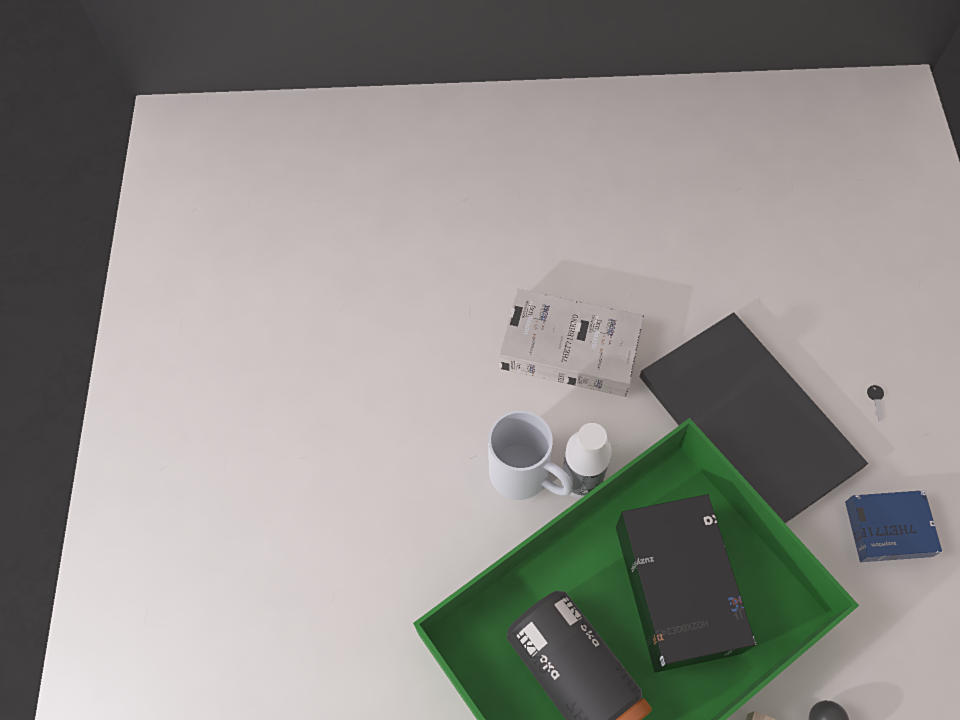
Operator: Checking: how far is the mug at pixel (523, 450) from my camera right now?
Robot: Roughly 111.6 centimetres.
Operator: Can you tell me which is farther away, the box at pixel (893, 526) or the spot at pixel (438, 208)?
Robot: The spot at pixel (438, 208).
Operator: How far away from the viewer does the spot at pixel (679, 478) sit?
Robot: Roughly 109.8 centimetres.
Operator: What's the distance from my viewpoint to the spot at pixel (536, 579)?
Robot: Roughly 105.0 centimetres.
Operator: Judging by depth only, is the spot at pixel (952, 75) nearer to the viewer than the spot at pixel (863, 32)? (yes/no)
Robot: No.
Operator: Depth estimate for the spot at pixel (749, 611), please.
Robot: Roughly 103.0 centimetres.
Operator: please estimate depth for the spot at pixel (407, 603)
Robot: Roughly 104.4 centimetres.
